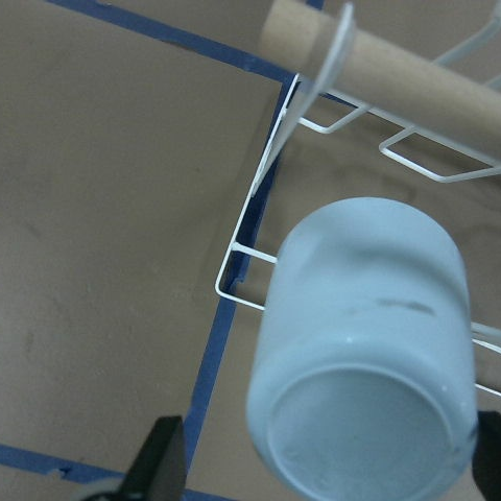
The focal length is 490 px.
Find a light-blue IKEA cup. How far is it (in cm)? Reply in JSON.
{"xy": [362, 409], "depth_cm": 11.5}
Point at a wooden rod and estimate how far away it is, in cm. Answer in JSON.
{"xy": [387, 77], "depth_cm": 10.0}
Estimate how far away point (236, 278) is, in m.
0.264
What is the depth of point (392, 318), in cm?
11.6
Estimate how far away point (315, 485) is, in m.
0.123
